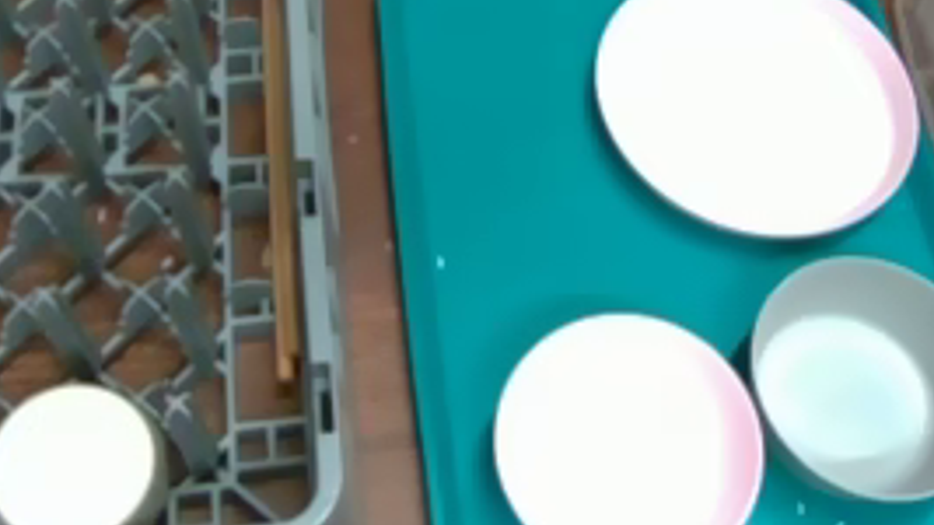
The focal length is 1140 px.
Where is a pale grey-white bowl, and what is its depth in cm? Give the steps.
Position in the image: (872, 358)
Edges: (876, 260), (876, 498)
Span in the image = 498 − 260 = 238 px
Physical span ≈ 11.7 cm
Depth = focal length × physical span / span in the image = 1140 × 11.7 / 238 = 56.0 cm
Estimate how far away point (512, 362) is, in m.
0.56
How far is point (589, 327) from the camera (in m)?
0.53
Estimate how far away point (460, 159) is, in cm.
62.3
